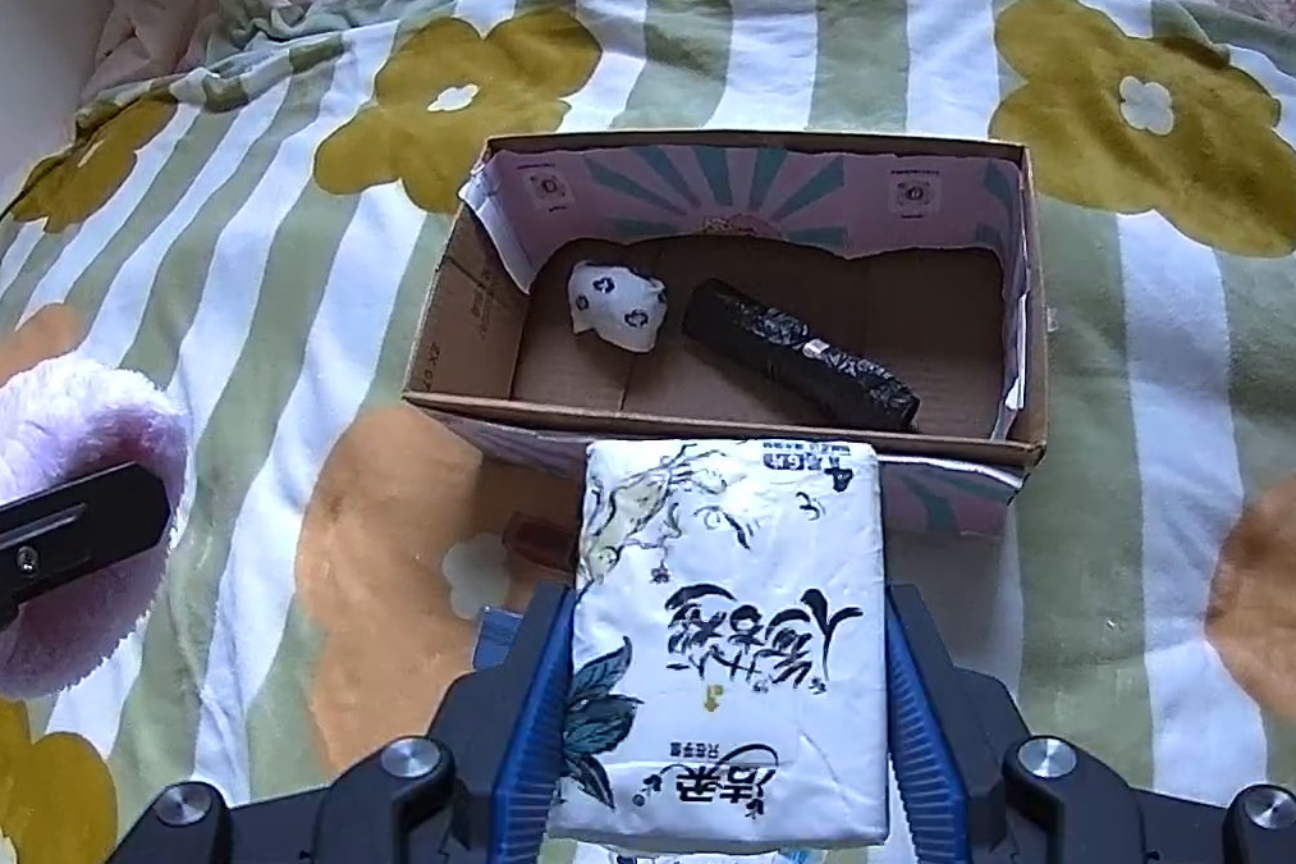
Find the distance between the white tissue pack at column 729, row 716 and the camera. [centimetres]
9.9
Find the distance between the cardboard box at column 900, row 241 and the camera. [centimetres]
47.2
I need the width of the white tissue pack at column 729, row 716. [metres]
0.044
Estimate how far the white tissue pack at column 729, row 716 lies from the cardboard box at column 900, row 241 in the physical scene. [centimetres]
41.2
